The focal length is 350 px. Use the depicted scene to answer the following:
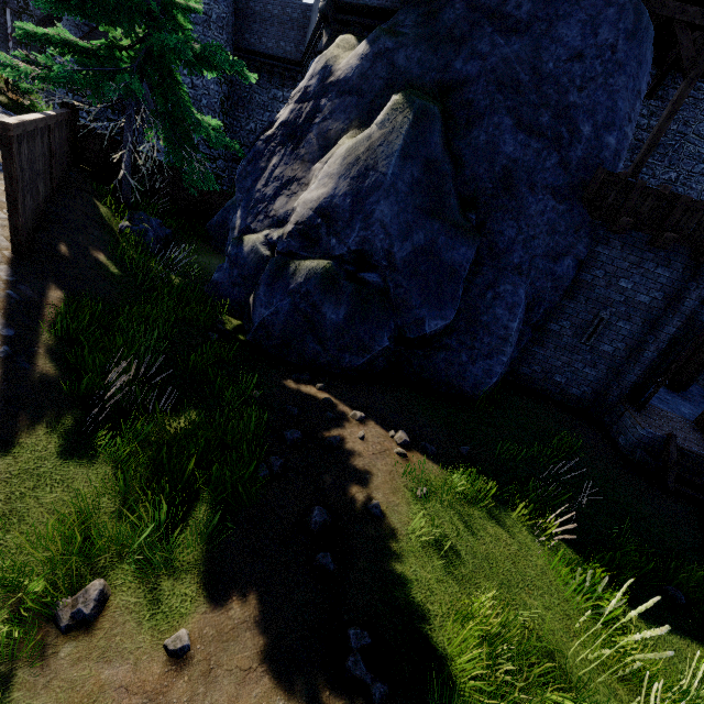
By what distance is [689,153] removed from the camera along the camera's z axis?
42.7ft

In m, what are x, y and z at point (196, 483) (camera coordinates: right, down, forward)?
(-2.03, 1.71, 4.58)

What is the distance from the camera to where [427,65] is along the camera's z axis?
8656 mm

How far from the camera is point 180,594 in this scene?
348 cm

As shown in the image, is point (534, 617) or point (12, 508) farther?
point (534, 617)

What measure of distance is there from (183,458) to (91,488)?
1.07 m

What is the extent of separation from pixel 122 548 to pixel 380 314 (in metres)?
5.78

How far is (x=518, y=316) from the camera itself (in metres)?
8.79

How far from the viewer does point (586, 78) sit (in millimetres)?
8203

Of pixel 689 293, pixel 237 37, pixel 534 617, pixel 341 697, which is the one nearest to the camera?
pixel 341 697

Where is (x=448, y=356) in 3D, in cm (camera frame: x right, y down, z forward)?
(235, 12, 859)

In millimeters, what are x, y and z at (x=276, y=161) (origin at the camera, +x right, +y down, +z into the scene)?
(-2064, -5227, 9641)

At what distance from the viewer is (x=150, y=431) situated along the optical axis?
471 centimetres

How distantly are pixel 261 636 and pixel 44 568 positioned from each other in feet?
6.95

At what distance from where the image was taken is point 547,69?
826 cm

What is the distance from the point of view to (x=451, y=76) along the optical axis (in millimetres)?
8562

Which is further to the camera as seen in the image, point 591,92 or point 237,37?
point 237,37

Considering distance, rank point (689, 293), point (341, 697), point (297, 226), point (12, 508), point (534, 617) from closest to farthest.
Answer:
point (341, 697), point (12, 508), point (534, 617), point (297, 226), point (689, 293)

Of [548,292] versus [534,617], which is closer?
[534,617]

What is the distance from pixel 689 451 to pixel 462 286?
21.7 feet

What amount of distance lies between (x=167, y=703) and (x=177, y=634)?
1.46ft

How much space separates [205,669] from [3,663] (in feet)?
4.91

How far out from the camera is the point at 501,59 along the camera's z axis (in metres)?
8.42
